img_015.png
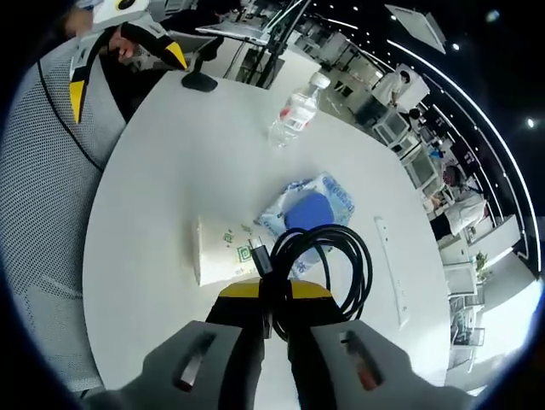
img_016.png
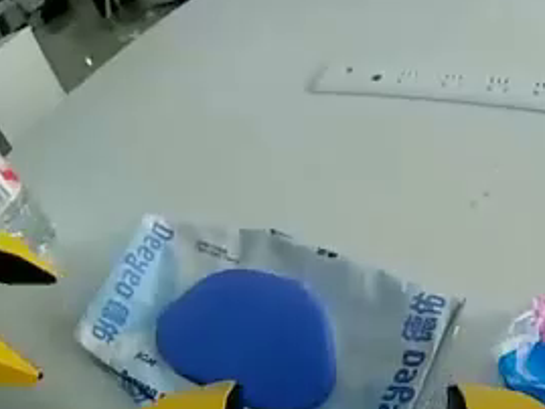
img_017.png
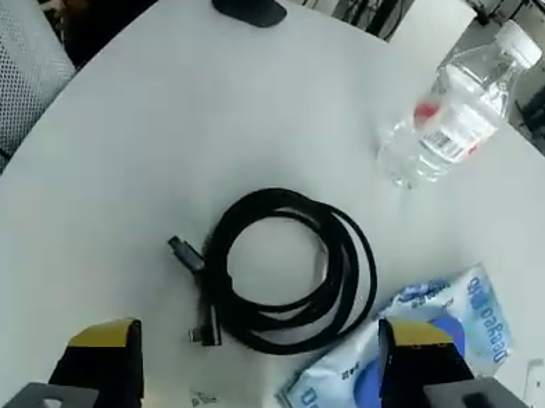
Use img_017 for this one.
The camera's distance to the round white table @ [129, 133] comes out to 8.0 in.
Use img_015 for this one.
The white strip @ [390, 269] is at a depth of 13.5 in.
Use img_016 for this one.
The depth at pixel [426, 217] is 9.9 in.
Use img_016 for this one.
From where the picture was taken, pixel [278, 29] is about 20.9 in away.
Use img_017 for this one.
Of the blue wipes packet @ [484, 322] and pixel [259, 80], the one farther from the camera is pixel [259, 80].
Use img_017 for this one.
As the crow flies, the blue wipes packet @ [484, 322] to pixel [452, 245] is 3.3 in.
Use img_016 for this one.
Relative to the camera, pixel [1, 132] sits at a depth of 65.2 in.
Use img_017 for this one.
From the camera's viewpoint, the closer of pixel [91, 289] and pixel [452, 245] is pixel [91, 289].
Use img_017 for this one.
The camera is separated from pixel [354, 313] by 7.4 in.
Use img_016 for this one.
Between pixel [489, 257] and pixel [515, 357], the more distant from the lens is pixel [489, 257].
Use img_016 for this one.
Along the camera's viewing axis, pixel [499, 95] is 12.2 in out.
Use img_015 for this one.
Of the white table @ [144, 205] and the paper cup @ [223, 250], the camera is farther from the white table.
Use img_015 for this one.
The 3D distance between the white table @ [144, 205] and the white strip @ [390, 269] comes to 19.4 in.
